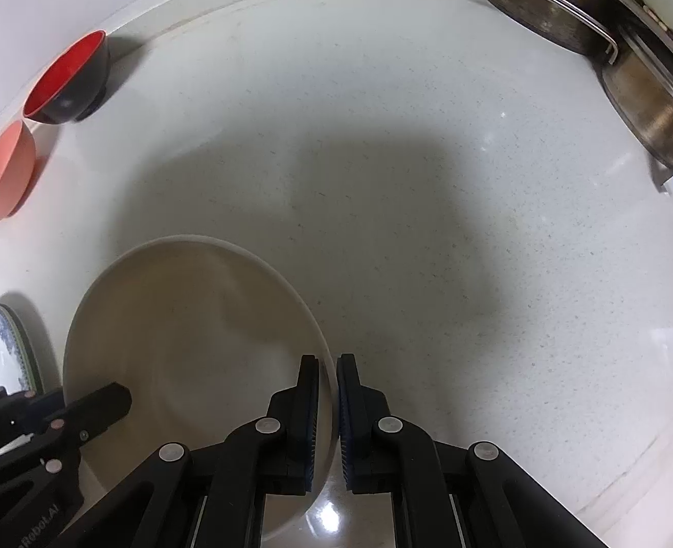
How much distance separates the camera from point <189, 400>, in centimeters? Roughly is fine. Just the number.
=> 14
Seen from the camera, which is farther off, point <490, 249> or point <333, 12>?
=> point <333, 12>
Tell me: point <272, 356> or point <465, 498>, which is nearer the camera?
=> point <465, 498>
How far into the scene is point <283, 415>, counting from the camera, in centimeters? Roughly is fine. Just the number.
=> 8
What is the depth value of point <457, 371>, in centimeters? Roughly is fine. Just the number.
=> 15
